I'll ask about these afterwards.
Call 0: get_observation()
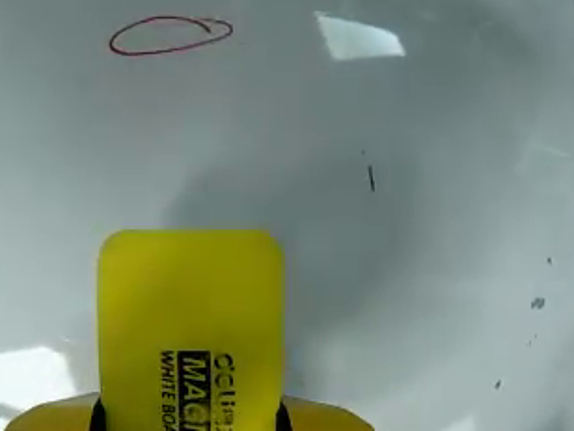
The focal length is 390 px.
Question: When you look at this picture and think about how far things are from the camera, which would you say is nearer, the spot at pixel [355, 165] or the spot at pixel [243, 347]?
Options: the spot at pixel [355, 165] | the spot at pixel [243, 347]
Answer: the spot at pixel [243, 347]

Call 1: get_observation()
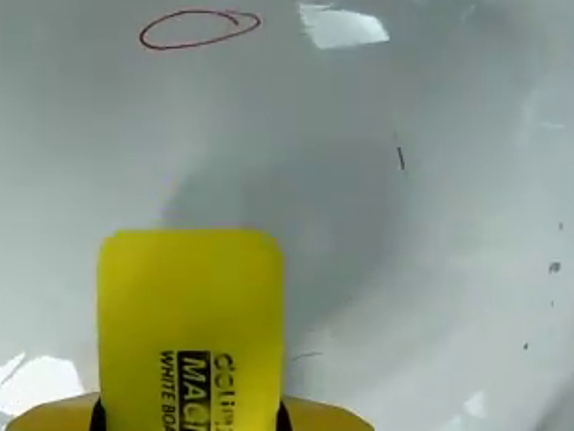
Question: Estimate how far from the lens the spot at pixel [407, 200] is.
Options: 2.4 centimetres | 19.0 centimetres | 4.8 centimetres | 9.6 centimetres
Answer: 19.0 centimetres

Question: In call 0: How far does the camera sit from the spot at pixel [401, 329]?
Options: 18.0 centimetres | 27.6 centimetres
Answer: 18.0 centimetres

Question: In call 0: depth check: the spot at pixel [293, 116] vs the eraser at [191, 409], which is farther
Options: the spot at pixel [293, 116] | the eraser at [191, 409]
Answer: the spot at pixel [293, 116]

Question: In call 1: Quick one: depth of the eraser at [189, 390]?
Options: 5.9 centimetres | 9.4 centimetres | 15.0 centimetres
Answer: 9.4 centimetres

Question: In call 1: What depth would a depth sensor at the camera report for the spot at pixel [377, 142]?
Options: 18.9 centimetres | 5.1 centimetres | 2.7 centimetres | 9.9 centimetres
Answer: 18.9 centimetres

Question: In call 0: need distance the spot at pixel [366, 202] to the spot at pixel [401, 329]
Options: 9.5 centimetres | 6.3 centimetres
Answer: 6.3 centimetres

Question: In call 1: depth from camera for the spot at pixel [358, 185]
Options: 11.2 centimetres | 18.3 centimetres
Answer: 18.3 centimetres

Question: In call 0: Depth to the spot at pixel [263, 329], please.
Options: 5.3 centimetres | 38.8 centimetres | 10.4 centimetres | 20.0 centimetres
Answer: 10.4 centimetres

